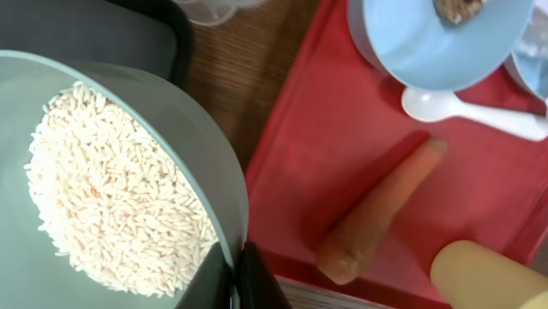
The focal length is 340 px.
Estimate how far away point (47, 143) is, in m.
0.138
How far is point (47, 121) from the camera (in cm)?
13.5
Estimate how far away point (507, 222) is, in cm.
32.2
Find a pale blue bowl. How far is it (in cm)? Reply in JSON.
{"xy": [436, 55], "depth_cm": 25.3}
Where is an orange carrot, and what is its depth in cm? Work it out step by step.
Position in the image: (348, 246)
Opposite edges: (324, 274), (446, 145)
Apparent span = √((446 - 324)² + (274 - 145)²) = 178 px
Real span ≈ 14.2 cm
Distance from the camera = focal length × real span / apparent span = 340 × 14.2 / 178 = 27.1 cm
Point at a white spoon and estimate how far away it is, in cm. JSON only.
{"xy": [429, 107], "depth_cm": 26.1}
